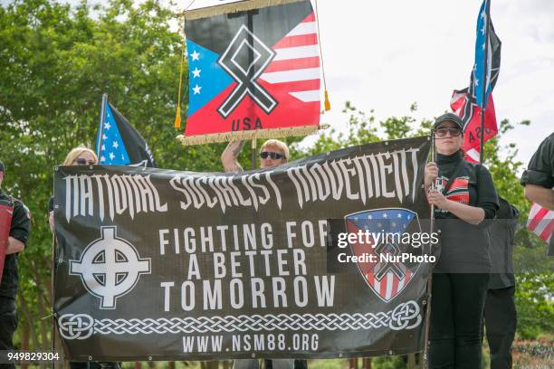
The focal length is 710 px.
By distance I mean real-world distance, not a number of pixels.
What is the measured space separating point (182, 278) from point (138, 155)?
468cm

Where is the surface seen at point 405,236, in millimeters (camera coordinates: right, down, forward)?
(835, 339, 4629)

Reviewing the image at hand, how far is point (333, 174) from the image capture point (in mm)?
4812

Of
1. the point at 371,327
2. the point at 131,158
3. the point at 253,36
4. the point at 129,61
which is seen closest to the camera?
the point at 371,327

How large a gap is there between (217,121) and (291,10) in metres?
1.47

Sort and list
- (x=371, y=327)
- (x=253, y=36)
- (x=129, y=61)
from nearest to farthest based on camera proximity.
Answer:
(x=371, y=327)
(x=253, y=36)
(x=129, y=61)

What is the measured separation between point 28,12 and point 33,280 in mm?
7484

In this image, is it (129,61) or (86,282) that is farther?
(129,61)

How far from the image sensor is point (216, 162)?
1984 centimetres

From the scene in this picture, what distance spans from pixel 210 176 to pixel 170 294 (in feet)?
2.82

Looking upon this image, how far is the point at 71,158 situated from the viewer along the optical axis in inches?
246

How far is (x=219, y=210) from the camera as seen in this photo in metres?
4.93

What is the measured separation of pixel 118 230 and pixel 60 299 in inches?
24.6

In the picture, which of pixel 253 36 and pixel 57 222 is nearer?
pixel 57 222

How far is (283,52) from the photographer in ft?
25.0

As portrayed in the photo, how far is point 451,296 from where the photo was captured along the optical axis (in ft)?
15.4

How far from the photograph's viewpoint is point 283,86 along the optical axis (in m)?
7.44

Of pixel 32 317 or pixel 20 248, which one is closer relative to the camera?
pixel 20 248

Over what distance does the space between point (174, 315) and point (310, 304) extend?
36.6 inches

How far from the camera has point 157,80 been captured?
19031mm

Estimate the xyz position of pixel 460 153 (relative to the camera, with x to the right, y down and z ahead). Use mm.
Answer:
(1282, -218, 4965)

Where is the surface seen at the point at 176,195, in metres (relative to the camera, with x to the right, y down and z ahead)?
(-0.71, 0.08, 5.01)

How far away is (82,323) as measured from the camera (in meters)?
4.90
